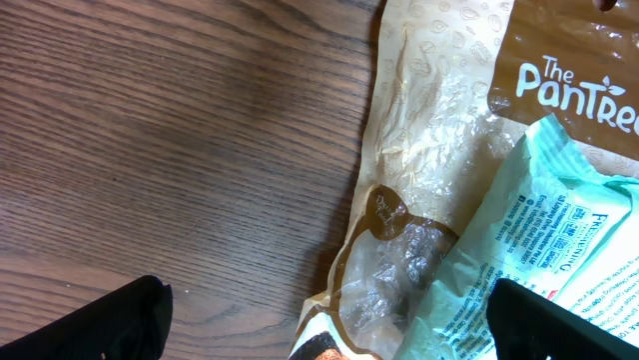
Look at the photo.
(1) Which is the more distant of the surface at (546, 110) and the surface at (53, 140)? Answer in a sentence.
Solution: Of the two, the surface at (546, 110) and the surface at (53, 140), the farther is the surface at (53, 140).
(2) How far does the surface at (308, 298) sit from the surface at (53, 140)? Report lengths in millimetres. Answer in a sentence.
Solution: The real-world distance between the surface at (53, 140) and the surface at (308, 298) is approximately 150 mm.
(3) Give me the depth of the surface at (145, 52). Report lengths in millimetres. Answer in a sentence.
Solution: The surface at (145, 52) lies at roughly 139 mm from the camera.
